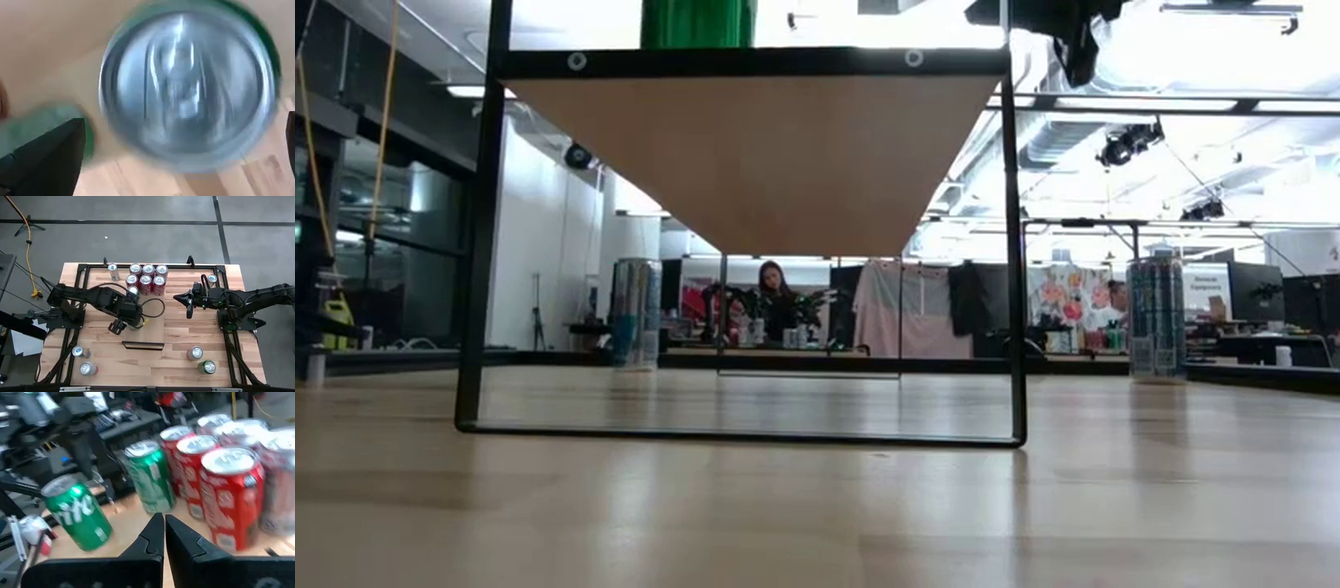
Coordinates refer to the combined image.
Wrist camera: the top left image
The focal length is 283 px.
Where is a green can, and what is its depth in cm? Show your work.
Pixel: (188, 79)
Edges: (114, 31), (268, 127)
Span in the image = sqrt((268 - 114)**2 + (127 - 31)**2) = 181 px
Real span ~ 5.8 cm
Distance from the camera = focal length * real span / span in the image = 283 * 5.8 / 181 = 9.1 cm
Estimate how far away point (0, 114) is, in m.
0.249
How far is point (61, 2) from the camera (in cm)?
22.4
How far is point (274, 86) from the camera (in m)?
0.085
